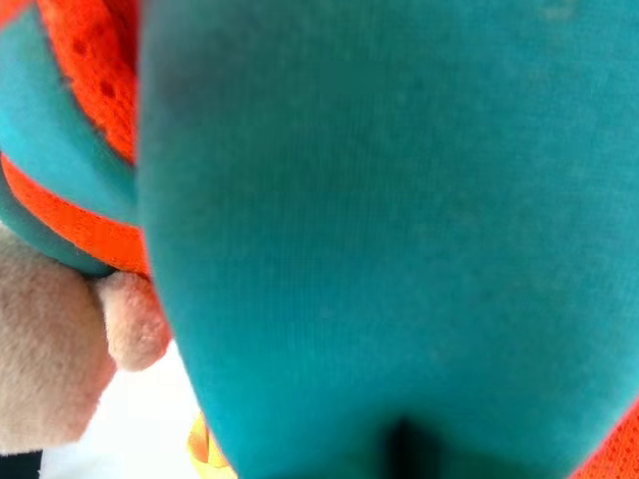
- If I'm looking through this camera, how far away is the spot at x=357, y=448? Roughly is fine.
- 6 cm.
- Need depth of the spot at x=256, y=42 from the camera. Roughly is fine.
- 5 cm.
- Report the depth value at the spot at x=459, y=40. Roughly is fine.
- 5 cm.
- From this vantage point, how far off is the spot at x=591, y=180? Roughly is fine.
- 5 cm.
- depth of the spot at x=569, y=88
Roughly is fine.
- 5 cm.
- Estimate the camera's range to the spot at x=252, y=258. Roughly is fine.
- 6 cm.
